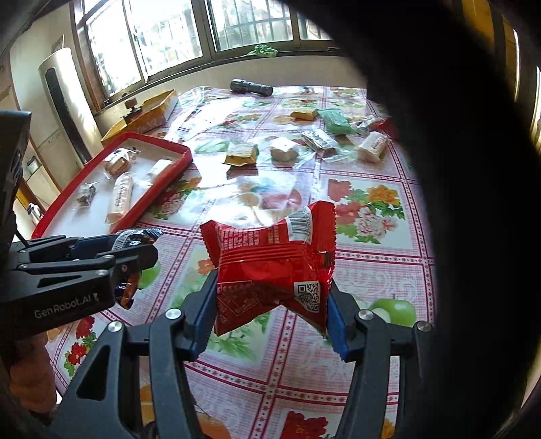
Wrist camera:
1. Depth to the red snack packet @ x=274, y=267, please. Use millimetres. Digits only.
96
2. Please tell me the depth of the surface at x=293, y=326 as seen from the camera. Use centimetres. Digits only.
14.0
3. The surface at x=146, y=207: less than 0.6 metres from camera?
yep
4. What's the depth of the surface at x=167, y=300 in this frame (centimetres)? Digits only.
16.5
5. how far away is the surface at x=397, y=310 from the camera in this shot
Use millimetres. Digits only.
130
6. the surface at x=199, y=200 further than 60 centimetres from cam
nope
